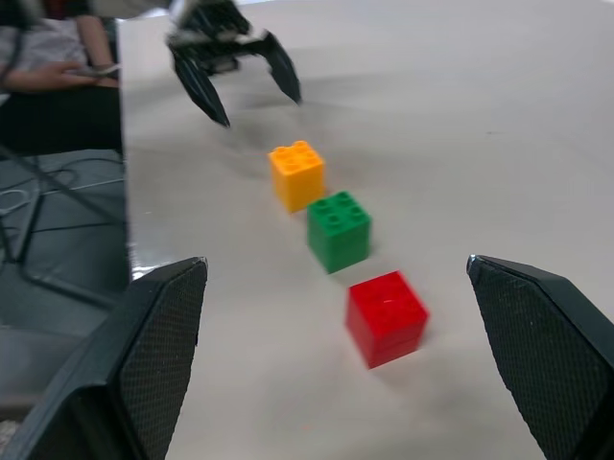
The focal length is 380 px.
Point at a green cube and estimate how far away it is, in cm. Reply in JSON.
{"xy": [340, 224], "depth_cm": 22.6}
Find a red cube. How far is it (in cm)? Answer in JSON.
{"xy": [387, 313], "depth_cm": 18.4}
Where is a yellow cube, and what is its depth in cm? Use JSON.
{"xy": [297, 167], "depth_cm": 26.7}
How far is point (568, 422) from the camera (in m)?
0.065
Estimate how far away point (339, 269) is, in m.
0.245
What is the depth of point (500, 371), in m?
0.086
